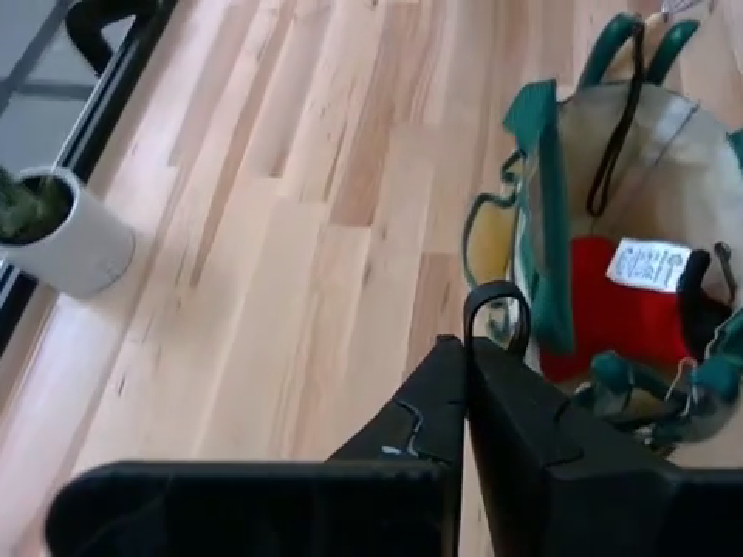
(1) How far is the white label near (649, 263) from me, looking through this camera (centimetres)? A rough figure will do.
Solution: 27 centimetres
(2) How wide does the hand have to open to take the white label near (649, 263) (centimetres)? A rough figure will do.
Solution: 4 centimetres
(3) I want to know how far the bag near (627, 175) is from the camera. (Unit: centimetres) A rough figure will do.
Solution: 33 centimetres
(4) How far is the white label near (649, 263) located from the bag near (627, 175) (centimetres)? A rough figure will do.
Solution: 9 centimetres
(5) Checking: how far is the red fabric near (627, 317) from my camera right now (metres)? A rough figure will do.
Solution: 0.27 metres
